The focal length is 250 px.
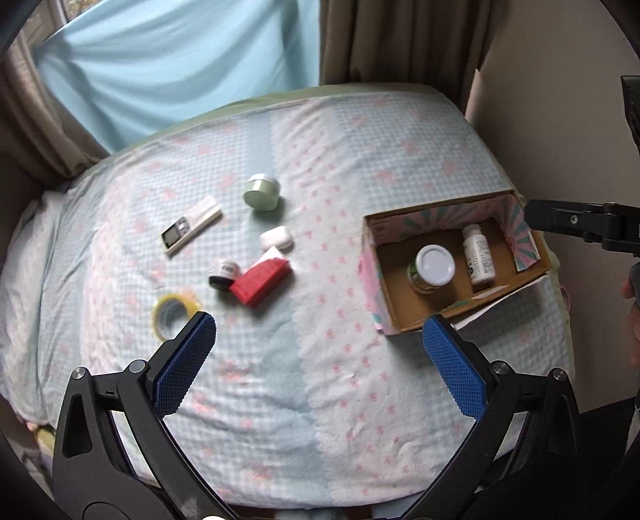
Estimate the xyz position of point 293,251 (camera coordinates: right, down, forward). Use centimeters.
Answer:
(-5.0, 1.2, 45.3)

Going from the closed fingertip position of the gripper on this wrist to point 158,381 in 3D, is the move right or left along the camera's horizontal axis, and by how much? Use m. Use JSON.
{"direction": "left", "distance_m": 0.055}

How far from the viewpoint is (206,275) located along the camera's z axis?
17.31 inches

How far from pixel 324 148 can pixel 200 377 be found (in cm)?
55.1

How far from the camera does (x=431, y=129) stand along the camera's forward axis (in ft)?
1.85

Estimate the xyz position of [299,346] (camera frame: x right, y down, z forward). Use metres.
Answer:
(-0.034, 0.166, 0.377)

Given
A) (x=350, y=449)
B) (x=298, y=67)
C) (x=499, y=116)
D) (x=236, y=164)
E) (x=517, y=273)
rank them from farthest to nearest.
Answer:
1. (x=298, y=67)
2. (x=499, y=116)
3. (x=236, y=164)
4. (x=517, y=273)
5. (x=350, y=449)

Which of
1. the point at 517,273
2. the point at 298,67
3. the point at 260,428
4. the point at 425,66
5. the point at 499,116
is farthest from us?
the point at 298,67

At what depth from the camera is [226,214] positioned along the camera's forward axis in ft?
1.63

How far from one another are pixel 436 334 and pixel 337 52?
835mm

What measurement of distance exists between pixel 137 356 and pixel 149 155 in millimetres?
588

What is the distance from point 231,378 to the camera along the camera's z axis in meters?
0.35

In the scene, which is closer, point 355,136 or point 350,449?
point 350,449

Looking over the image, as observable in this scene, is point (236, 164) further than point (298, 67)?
No

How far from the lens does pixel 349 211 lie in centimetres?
47.6

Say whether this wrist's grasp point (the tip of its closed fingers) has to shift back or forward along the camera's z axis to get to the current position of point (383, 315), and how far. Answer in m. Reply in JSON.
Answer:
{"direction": "forward", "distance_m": 0.206}

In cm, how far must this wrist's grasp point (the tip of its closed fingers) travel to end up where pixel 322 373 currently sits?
28.1

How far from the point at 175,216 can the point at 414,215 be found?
50.5cm

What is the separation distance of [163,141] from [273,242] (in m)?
0.55

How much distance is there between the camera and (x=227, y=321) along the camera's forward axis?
401 mm

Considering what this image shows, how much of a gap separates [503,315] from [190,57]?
1217mm

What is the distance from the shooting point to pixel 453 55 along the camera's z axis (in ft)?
1.88

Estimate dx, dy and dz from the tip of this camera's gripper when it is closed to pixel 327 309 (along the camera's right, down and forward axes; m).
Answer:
(0.012, 0.073, 0.272)

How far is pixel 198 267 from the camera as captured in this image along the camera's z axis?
1.467ft

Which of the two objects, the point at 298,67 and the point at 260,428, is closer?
the point at 260,428

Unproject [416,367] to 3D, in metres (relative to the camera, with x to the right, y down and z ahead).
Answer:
(0.156, 0.199, 0.340)

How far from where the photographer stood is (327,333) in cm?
38.4
